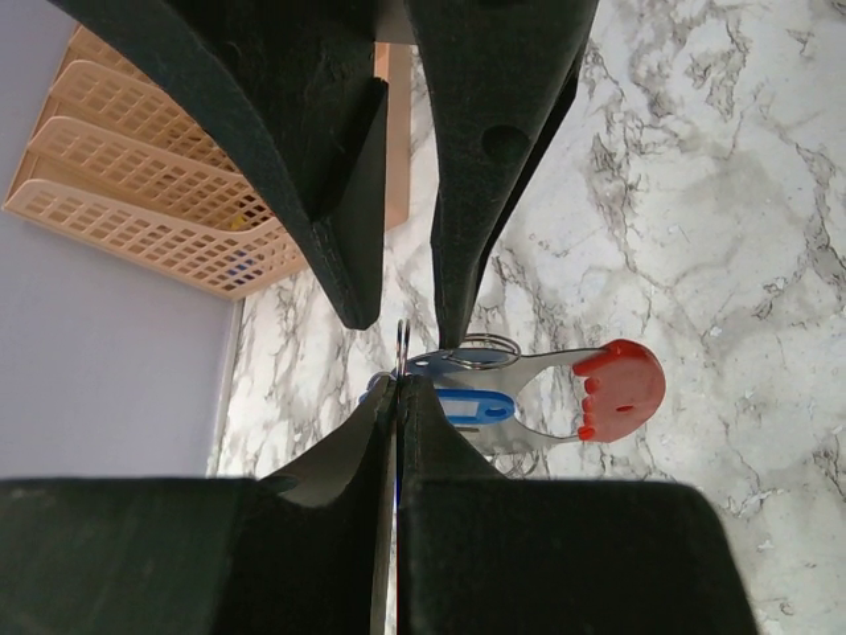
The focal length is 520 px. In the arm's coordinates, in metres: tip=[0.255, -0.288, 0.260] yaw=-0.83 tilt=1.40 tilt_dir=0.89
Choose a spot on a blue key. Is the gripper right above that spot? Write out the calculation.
Blue key: at (463, 405)
Spot straight below the gripper: (662, 491)
Error right in the image: about 0.007 m, ignoring height (the point only appears left of the landing spot because of the viewpoint)
Error up in the image: about -0.001 m
Image right, in the arm's axes = (cos(yaw), sin(yaw)) = (cos(-0.83), sin(-0.83)) = (0.675, -0.738)
Image up, in the arm's axes = (-sin(yaw), cos(yaw)) = (0.738, 0.675)
Move = error right * image right + error up * image up = 0.007 * (0.675, -0.738) + (-0.001) * (0.738, 0.675) = (0.004, -0.006) m
Target = tip + move = (0.255, -0.288) + (0.004, -0.006) = (0.259, -0.294) m
Distance to move = sqrt(0.004^2 + (-0.006)^2) = 0.007 m
Lined up (within 0.02 m)? 0.007 < 0.02, so yes
